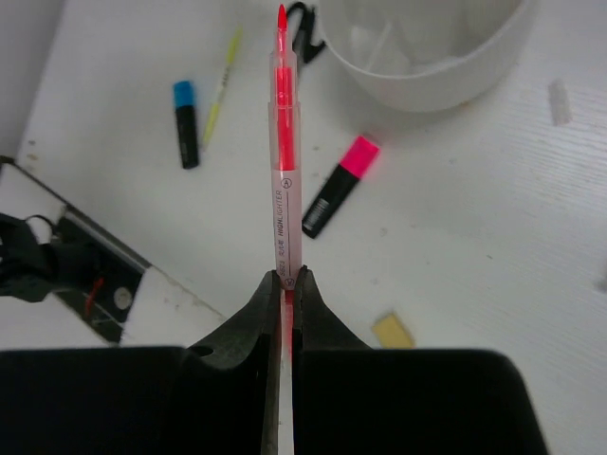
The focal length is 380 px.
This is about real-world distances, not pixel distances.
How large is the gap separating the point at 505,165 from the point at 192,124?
33.4 cm

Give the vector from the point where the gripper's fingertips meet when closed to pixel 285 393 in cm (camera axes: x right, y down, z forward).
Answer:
(0.3, 0.1, -10.3)

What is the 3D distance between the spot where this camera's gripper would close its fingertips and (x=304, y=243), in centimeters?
22.4

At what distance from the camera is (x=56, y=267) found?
1.459ft

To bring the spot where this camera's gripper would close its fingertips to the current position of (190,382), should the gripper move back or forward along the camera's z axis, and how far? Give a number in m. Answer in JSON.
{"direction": "back", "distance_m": 0.113}

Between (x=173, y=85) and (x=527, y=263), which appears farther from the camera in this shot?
(x=173, y=85)

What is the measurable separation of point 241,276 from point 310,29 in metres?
0.267

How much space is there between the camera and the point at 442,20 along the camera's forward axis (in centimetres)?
24.9

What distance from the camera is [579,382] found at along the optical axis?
0.874ft

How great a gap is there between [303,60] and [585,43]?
0.240 metres

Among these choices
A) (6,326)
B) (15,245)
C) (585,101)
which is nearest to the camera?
(585,101)

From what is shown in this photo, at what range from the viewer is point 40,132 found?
0.602 m

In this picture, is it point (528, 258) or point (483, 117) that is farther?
point (483, 117)

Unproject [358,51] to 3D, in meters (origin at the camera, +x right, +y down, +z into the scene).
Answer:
(0.049, -0.163, 0.339)

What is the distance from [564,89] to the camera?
0.925ft

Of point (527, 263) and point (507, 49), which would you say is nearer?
point (507, 49)

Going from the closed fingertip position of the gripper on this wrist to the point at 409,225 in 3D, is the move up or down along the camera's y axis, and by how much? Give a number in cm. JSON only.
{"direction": "up", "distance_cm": 2.4}

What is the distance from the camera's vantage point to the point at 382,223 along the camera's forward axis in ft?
1.112

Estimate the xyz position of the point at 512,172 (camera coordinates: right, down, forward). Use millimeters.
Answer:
(164, -45, 295)

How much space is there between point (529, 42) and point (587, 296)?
0.659ft

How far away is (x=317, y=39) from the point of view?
37.9 cm

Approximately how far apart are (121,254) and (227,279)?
174 mm

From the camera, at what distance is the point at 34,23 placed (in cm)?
60.0

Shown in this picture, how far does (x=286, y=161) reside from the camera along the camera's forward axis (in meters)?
0.118

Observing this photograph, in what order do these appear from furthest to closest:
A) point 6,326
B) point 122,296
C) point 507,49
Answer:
point 6,326
point 122,296
point 507,49

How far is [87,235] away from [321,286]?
0.364m

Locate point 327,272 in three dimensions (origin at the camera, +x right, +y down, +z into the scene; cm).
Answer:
(2.2, 4.1, 36.0)
